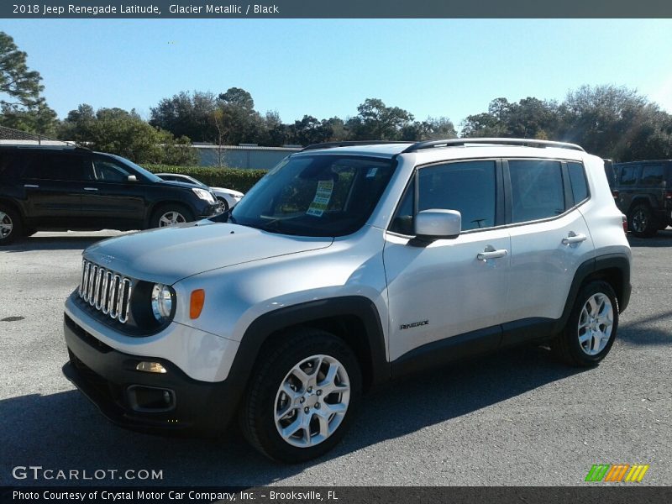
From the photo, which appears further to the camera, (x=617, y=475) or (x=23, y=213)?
(x=23, y=213)

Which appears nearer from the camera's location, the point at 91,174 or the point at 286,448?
the point at 286,448

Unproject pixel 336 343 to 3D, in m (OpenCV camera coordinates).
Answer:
(0.00, 0.52, 3.52)

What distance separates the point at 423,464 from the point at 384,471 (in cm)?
26

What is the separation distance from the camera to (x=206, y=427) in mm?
3182

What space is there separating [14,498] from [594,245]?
4.45 metres

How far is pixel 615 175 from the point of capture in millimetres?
17469

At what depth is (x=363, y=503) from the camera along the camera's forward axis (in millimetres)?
3137

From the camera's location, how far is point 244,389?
3.26 metres

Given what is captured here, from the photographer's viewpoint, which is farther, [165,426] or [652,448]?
[652,448]

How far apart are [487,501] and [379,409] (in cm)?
125

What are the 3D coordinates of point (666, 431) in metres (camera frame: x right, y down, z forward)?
(2.18, 1.18, 4.08)

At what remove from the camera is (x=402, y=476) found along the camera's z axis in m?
3.41

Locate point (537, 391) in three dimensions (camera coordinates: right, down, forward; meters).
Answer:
(1.54, 1.07, 4.73)

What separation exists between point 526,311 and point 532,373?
0.82 m

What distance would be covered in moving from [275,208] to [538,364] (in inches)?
108

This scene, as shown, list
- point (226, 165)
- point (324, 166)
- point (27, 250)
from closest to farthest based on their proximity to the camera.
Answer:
1. point (324, 166)
2. point (27, 250)
3. point (226, 165)

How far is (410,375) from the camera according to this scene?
13.3 ft

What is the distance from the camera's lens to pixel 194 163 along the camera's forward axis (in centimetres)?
3738

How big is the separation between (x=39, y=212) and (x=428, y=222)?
399 inches

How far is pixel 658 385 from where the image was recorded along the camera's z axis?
4910 mm

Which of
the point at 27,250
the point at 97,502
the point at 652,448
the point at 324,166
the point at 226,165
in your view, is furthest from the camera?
the point at 226,165

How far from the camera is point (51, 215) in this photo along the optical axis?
11820 millimetres
